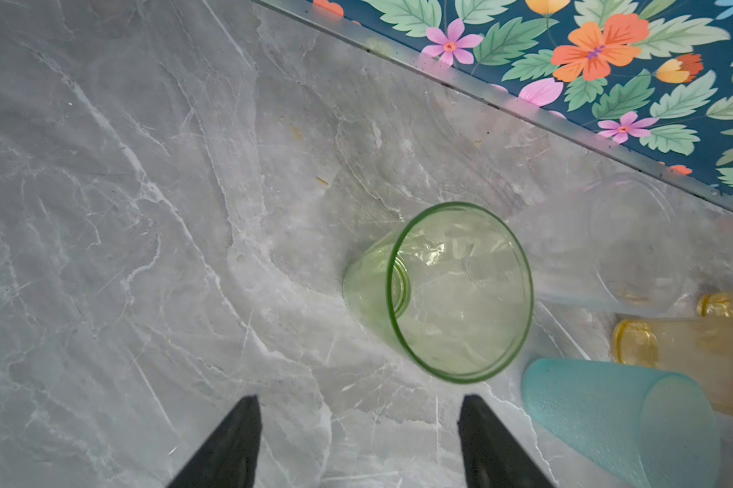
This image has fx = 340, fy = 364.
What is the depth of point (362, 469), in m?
0.276
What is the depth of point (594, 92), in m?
0.380
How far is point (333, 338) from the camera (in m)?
0.286
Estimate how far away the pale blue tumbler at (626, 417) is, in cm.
23.4
